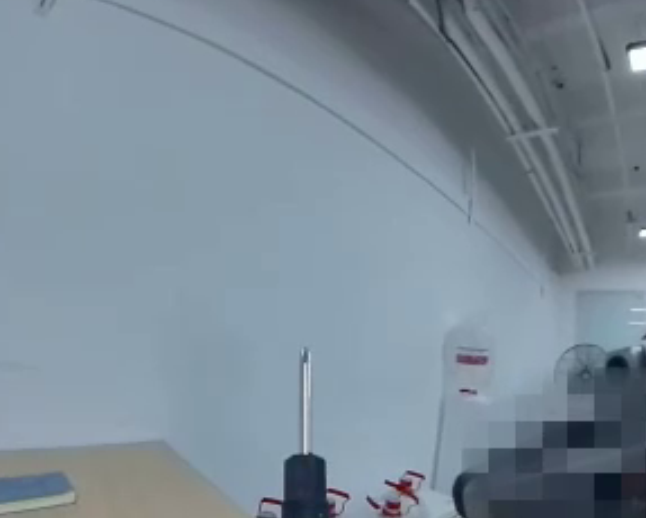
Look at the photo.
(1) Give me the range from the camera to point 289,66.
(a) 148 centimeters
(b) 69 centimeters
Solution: (a) 148 centimeters
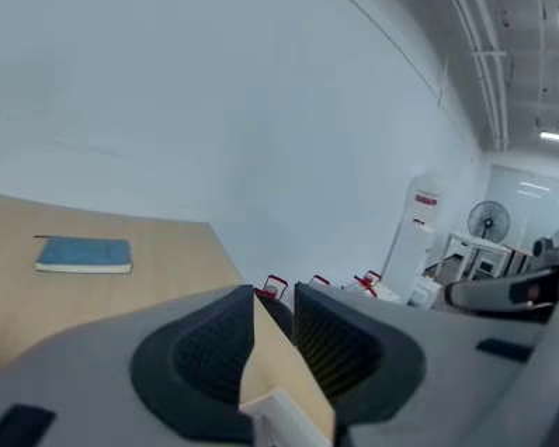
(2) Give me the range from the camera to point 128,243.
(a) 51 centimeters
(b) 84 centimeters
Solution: (a) 51 centimeters
